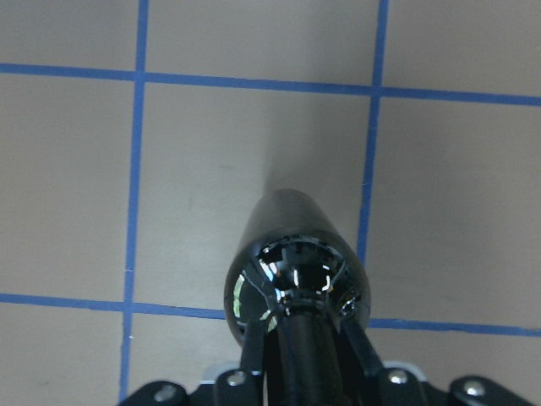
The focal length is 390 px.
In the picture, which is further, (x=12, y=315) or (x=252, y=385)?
(x=12, y=315)

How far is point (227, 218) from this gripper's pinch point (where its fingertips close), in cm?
25.7

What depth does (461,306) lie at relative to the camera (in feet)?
1.36

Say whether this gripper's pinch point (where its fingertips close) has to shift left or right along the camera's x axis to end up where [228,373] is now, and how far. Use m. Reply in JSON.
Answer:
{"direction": "left", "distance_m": 0.025}

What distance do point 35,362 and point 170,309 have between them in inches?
6.19

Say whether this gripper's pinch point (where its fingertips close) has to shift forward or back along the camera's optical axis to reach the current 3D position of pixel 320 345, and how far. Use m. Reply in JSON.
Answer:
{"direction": "back", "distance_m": 0.025}

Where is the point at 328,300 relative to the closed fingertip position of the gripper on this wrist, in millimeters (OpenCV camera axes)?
(12, -16, 10)

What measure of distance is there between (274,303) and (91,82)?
338 mm

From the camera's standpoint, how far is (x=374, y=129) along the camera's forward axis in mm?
400

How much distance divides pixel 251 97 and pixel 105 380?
1.109ft

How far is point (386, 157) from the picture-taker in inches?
15.85

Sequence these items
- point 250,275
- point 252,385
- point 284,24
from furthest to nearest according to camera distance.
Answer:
point 284,24, point 250,275, point 252,385

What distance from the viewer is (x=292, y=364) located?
126 millimetres

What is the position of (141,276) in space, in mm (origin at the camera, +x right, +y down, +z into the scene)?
(-140, 78, 411)

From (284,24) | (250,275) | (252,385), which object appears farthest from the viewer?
(284,24)

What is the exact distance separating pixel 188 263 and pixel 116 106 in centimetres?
17.8

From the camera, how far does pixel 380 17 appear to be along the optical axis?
392mm

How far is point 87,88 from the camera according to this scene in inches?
15.63

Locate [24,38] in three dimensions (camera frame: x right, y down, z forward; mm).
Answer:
(-252, -166, 393)

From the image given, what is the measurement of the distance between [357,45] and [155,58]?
20.4 centimetres

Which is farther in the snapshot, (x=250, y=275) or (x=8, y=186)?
(x=8, y=186)

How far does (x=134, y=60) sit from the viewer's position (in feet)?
1.30

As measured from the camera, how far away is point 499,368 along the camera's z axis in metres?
0.42

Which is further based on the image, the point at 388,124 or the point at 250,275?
the point at 388,124

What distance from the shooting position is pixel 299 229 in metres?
0.19

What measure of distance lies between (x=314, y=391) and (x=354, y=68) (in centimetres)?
34.8

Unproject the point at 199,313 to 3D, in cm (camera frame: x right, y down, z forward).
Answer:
(-8.0, 11.8, 41.4)
